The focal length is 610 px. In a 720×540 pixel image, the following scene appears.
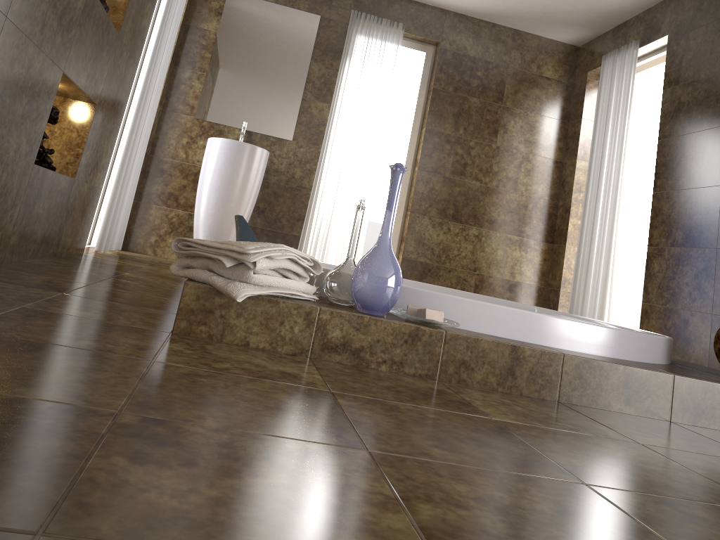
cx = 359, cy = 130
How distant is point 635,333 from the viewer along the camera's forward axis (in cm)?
188

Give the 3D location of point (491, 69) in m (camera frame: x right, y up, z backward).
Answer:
(1.13, 0.53, -5.26)

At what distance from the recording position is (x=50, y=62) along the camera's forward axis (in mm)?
2125

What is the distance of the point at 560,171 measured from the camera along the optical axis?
5223mm

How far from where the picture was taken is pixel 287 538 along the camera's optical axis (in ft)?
1.76

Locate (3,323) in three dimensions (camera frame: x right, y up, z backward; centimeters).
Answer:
(-68, -37, -116)

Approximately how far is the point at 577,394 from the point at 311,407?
3.00ft

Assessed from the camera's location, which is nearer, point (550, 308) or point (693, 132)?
point (693, 132)

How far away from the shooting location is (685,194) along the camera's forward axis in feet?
12.2

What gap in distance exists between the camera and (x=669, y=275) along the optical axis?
12.1ft

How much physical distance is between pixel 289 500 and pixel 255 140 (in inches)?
166

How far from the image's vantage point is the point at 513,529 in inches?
26.1

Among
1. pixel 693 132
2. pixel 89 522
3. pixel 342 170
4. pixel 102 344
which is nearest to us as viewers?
pixel 89 522

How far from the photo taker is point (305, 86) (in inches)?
193

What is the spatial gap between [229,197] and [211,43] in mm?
1328

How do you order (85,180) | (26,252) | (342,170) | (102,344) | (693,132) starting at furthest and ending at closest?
(342,170) > (693,132) > (85,180) > (26,252) > (102,344)

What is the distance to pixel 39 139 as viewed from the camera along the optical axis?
219cm

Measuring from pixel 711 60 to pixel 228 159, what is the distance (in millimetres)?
3199

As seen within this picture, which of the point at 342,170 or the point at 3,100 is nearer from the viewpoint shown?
the point at 3,100

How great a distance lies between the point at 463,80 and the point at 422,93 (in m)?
0.36

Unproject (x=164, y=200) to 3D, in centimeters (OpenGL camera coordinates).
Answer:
(-146, -53, -453)

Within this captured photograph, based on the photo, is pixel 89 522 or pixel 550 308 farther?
pixel 550 308

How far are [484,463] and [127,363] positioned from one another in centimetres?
61
